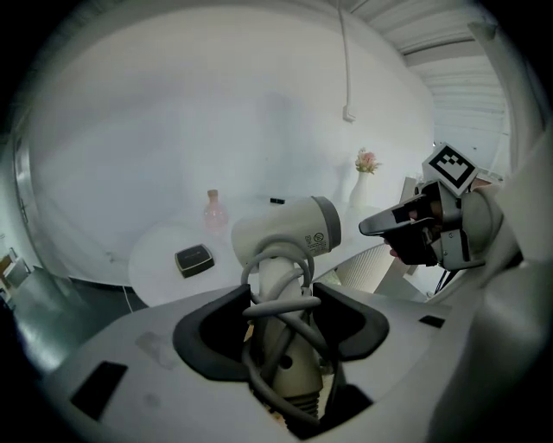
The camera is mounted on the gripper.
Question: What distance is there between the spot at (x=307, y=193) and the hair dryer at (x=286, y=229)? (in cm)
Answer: Estimated: 71.3 cm.

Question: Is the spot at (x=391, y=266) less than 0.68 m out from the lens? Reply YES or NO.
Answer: NO

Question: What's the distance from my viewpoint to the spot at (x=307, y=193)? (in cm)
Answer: It's 78.5 cm away.

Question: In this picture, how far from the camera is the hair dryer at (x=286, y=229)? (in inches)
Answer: Around 4.6 in.

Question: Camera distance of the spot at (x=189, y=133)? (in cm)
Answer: 48.5 cm from the camera.

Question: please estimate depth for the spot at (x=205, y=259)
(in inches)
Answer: That's 8.7 in.

